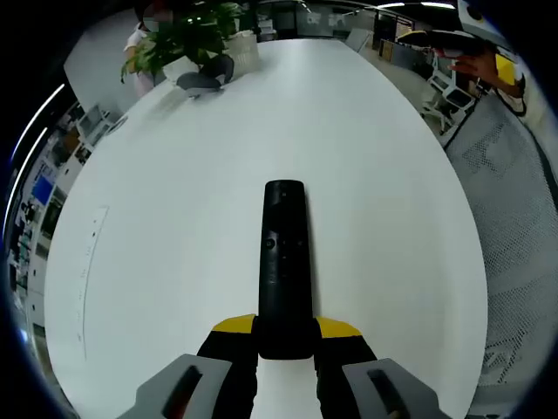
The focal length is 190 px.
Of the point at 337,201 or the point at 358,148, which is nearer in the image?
the point at 337,201

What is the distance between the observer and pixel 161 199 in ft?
0.662

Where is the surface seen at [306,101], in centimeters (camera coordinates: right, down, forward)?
(3.2, -21.1, 27.0)

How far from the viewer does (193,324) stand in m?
0.135

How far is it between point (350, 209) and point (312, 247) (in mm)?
54

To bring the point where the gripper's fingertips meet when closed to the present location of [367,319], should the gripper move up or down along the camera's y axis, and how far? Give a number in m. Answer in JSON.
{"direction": "down", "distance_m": 0.028}

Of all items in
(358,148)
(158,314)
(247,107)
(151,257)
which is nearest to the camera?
(158,314)

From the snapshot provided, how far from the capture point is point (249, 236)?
6.61 inches

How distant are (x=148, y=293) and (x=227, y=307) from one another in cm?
10.1

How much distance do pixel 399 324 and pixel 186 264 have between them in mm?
206

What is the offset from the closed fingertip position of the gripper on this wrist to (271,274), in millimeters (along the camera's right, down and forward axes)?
(-9, -15, 1)

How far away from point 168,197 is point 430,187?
33.1 centimetres

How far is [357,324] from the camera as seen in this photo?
0.413 ft

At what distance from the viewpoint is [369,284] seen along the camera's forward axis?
0.457ft

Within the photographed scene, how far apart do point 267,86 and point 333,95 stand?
14.7cm

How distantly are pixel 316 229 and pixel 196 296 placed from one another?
128 mm

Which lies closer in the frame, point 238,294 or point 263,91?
point 238,294

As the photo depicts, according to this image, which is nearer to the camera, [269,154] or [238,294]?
[238,294]

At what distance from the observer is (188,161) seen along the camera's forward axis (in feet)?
0.744

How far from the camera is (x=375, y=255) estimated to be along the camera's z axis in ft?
0.490

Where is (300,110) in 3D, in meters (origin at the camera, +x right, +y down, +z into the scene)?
(0.020, -0.181, 0.256)

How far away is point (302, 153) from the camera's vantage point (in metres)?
0.210

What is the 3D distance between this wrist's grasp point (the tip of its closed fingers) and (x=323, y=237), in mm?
63

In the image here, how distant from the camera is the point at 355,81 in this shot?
314mm

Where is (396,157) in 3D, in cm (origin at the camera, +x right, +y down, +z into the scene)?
(14.0, -8.5, 19.8)

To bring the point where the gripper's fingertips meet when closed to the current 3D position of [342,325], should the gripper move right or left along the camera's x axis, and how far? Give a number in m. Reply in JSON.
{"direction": "right", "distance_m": 0.033}

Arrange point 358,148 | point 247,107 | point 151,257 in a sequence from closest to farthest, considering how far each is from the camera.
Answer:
point 151,257 < point 358,148 < point 247,107
